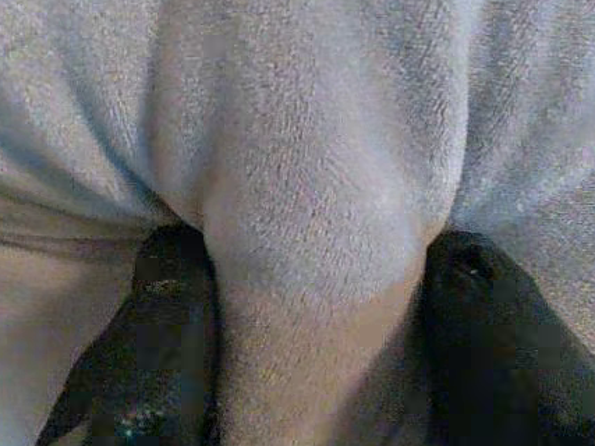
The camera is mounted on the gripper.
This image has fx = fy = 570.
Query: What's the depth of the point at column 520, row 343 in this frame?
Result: Maybe 0.069 meters.
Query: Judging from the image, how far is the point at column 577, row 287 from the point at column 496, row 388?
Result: About 0.035 meters.
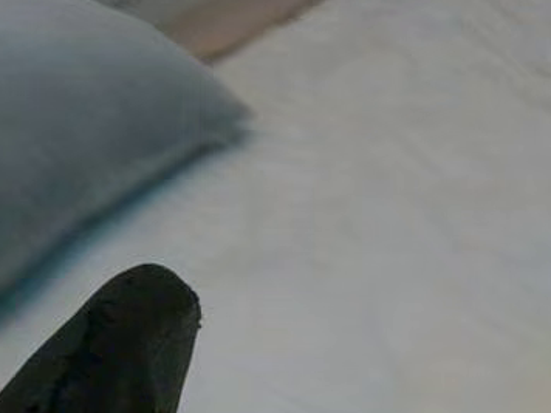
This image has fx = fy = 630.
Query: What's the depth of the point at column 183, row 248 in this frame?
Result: Maybe 0.472 meters.
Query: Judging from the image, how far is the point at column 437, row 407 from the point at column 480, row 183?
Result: About 0.233 meters.
